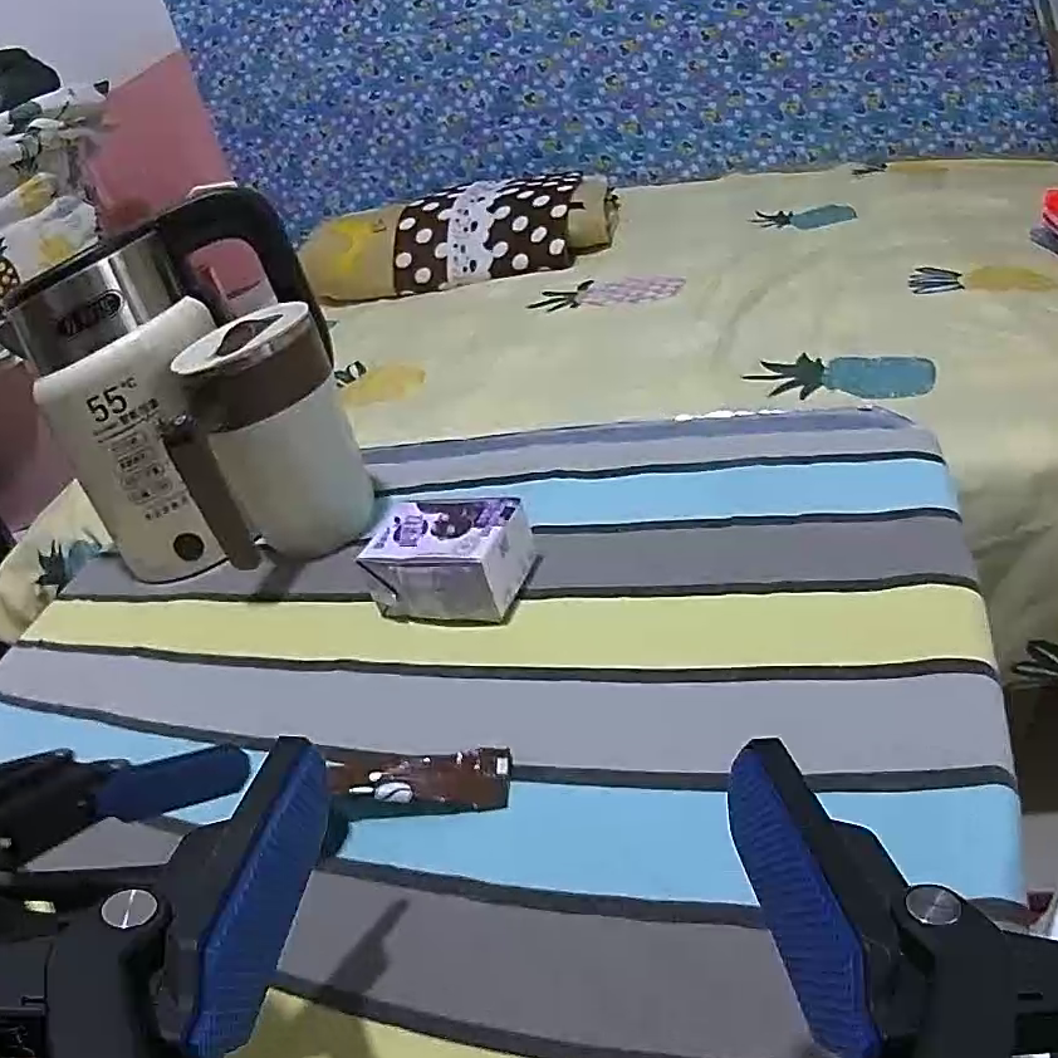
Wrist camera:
Q: Along its longest axis, how long is the carton? Round it.
A: I'd say 8 centimeters.
Q: How wide do my fingers need to spread to hold the carton? Round it.
A: That'd be about 6 centimeters.
Q: Could you estimate how far the yellow pineapple sheet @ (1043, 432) is from the camera? Round it.
A: It's roughly 46 centimeters from the lens.
Q: Need to know the nearer one: the wrapper or the carton.
A: The wrapper is closer to the camera.
